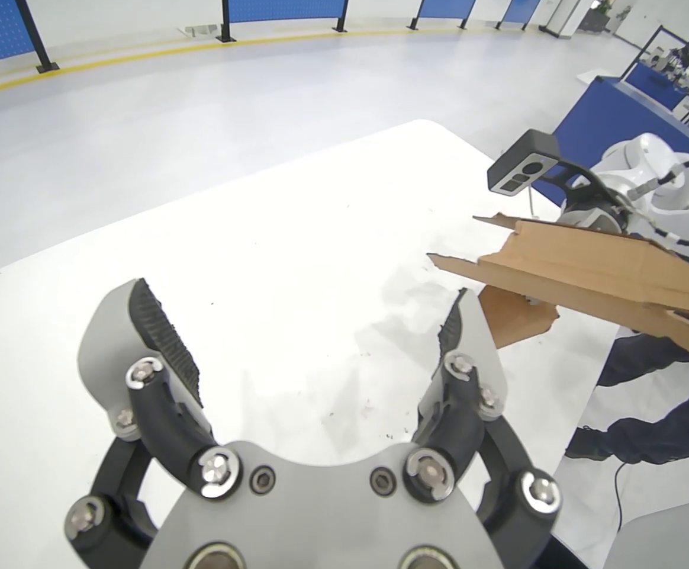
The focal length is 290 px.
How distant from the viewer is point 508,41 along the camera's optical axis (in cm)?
438.1

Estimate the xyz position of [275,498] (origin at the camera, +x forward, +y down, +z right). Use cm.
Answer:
(5.5, 4.3, -1.4)

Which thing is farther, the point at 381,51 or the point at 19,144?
the point at 381,51

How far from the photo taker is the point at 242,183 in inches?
18.04

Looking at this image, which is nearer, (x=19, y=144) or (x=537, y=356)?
(x=537, y=356)

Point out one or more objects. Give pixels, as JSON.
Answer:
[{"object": "carton", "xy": [591, 272]}]

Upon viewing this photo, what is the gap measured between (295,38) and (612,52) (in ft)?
19.824

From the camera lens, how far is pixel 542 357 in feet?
1.350

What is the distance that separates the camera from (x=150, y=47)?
195.9cm

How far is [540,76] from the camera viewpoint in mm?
3648

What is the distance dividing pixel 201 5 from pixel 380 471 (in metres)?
3.134

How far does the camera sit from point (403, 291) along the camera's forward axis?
1.376 ft

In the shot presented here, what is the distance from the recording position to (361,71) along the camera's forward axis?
8.143 ft

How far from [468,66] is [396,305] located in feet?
13.064

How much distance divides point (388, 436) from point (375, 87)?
8.975 ft

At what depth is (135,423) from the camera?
0.069 metres

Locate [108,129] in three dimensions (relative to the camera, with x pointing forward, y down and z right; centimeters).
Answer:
(137.1, -84.6, -127.9)

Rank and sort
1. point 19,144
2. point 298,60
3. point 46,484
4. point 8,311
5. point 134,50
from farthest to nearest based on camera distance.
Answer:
point 298,60
point 134,50
point 19,144
point 8,311
point 46,484
